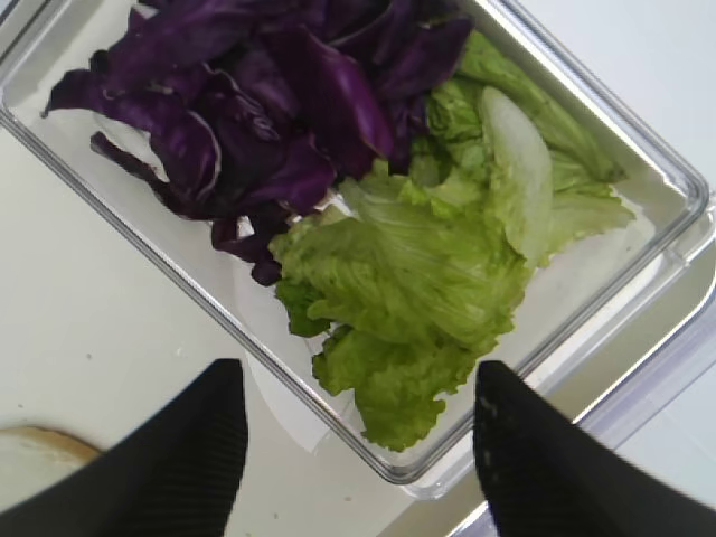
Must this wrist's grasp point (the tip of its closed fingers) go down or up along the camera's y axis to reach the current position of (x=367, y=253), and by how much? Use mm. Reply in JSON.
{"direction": "up", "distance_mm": 25}

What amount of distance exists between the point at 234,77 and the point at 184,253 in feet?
0.26

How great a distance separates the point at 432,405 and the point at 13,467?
18.1 centimetres

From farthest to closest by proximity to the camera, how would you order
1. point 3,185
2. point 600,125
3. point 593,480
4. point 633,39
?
point 3,185 > point 633,39 > point 600,125 > point 593,480

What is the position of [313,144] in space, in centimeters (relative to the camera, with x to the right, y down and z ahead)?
(-1.7, -3.9, 20.0)

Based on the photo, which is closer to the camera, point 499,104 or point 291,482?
point 499,104

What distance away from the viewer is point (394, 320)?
184 mm

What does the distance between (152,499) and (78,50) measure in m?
0.21

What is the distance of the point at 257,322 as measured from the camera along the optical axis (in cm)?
23.0

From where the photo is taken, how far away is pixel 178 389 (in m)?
0.24

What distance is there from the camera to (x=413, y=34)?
183mm

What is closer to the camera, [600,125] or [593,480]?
[593,480]

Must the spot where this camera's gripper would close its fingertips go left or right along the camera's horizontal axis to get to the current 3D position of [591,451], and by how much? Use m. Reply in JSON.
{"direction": "right", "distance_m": 0.034}

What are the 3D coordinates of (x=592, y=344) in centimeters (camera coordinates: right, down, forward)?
(9.2, 3.7, 21.9)

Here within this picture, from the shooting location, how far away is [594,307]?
0.713ft

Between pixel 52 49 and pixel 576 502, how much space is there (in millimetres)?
241

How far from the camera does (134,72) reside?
0.629 ft

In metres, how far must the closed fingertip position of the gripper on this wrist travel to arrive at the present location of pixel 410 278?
0.07

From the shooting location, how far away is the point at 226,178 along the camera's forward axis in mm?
202

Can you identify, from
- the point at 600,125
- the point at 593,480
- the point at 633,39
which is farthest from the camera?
the point at 633,39

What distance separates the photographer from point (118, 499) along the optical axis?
0.224 ft

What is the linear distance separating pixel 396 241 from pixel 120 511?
0.14 metres

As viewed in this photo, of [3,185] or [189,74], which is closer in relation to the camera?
[189,74]

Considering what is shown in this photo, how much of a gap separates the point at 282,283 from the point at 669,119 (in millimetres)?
160

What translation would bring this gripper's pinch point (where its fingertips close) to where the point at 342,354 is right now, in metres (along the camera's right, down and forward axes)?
(-0.006, 0.010, 0.064)

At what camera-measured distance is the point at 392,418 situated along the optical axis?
18.7cm

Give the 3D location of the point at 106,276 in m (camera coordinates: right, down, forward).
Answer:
(-0.108, 0.011, 0.233)
